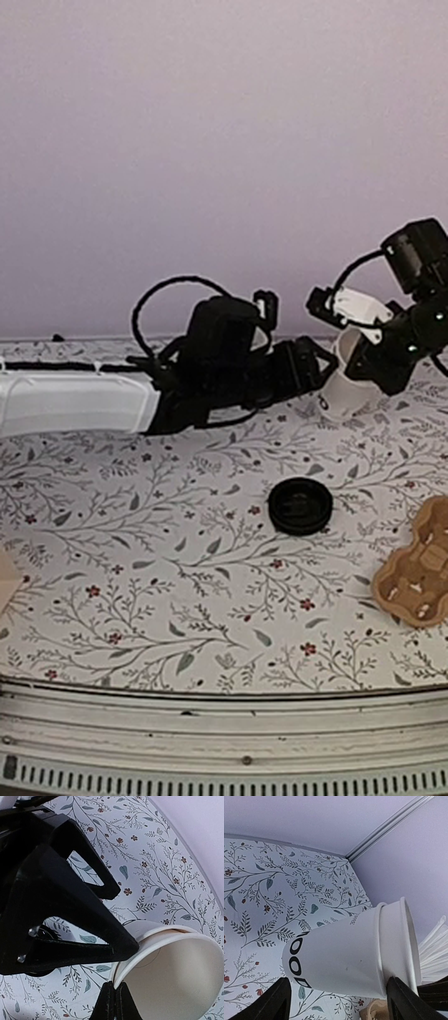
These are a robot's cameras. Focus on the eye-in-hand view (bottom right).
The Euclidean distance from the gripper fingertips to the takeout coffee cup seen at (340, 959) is 24 mm.
